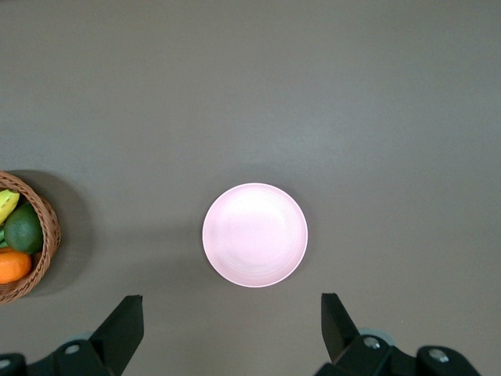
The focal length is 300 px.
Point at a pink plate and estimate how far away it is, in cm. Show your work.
Location: (254, 234)
Opposite edges: (203, 235), (307, 235)
Size in the image = 307 - 203 = 104 px
Actual size: about 19.6 cm
Depth = focal length * actual size / size in the image = 300 * 19.6 / 104 = 56.5 cm
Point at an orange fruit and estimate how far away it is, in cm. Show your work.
Location: (14, 262)
Opposite edges: (15, 251), (15, 280)
Size in the image = 280 - 251 = 29 px
Actual size: about 5.2 cm
Depth = focal length * actual size / size in the image = 300 * 5.2 / 29 = 53.8 cm
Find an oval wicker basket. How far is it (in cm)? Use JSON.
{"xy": [12, 290], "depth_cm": 53.4}
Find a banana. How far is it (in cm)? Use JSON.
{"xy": [9, 197], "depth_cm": 50.9}
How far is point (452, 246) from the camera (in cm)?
58.8
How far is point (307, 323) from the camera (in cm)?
59.7
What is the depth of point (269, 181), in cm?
58.6
